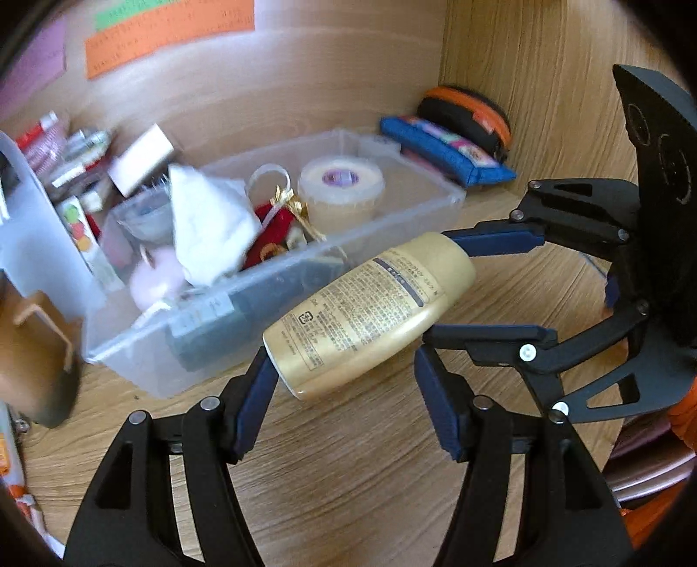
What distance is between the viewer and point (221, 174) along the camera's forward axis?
0.700ft

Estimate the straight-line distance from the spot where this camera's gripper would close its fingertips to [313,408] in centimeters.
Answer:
5.1

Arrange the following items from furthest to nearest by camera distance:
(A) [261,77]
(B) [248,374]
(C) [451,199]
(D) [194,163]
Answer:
1. (D) [194,163]
2. (A) [261,77]
3. (C) [451,199]
4. (B) [248,374]

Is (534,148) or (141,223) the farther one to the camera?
(534,148)

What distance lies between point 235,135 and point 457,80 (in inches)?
14.31

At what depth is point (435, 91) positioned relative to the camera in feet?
1.057

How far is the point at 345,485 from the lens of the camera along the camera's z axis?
0.390 feet

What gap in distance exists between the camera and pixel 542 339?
8.5 centimetres

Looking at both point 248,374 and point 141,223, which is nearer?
point 248,374

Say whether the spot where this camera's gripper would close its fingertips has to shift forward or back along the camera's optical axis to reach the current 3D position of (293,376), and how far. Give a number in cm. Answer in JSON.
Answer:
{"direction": "back", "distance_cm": 3.1}

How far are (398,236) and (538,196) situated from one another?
9.1cm

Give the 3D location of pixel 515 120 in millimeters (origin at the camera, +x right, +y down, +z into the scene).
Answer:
(245, -239, 283)

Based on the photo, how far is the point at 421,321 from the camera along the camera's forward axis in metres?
0.110

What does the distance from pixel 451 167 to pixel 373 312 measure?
10.55 inches

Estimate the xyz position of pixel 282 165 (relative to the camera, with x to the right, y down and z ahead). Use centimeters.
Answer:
(-6.6, -11.7, 24.5)

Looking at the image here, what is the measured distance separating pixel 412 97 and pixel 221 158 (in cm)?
32.3

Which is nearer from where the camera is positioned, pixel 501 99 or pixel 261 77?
pixel 261 77

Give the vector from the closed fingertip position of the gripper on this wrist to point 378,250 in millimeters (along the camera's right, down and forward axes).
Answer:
(19, -55, 33)

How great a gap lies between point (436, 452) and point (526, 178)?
0.385 meters

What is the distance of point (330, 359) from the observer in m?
0.102

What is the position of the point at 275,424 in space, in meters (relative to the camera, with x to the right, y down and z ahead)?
(-0.044, 0.085, 0.142)

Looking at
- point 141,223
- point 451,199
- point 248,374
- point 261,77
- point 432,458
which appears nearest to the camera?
point 248,374

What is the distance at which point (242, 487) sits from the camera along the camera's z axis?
0.112 meters

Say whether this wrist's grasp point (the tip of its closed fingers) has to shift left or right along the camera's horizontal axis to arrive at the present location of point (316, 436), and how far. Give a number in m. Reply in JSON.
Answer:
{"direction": "left", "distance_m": 0.019}

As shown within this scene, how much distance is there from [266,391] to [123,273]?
0.179m

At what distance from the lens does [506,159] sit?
1.074ft

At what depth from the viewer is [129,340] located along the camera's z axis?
95 millimetres
